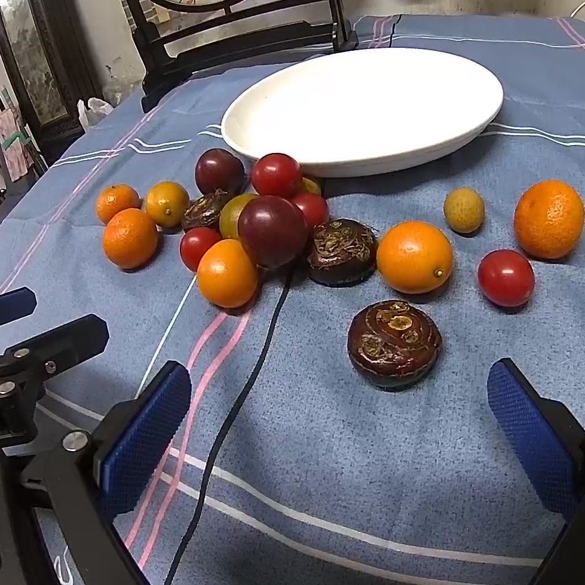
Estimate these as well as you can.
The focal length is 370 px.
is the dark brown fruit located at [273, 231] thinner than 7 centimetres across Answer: yes
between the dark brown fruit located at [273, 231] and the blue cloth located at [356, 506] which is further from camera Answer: the dark brown fruit
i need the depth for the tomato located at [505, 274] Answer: 16.1 centimetres
